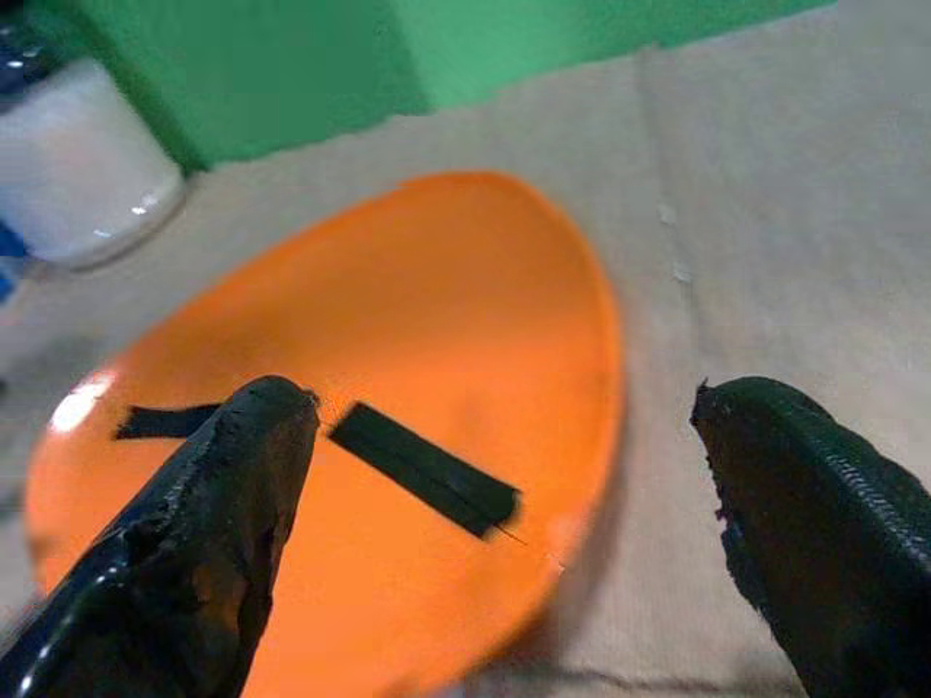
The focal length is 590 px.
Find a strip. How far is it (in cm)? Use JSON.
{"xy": [426, 468], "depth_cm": 19.6}
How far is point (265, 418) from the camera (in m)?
0.08
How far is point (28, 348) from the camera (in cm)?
36.0
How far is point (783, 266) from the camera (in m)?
0.22
